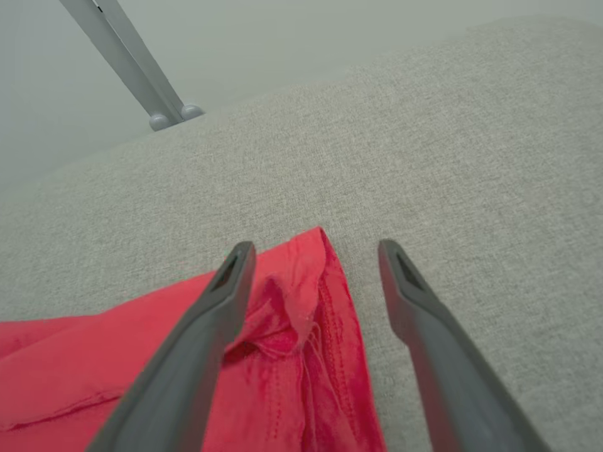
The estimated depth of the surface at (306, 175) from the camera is 0.220 m.
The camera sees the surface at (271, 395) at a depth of 0.129 m.
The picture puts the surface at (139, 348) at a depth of 0.149 m.
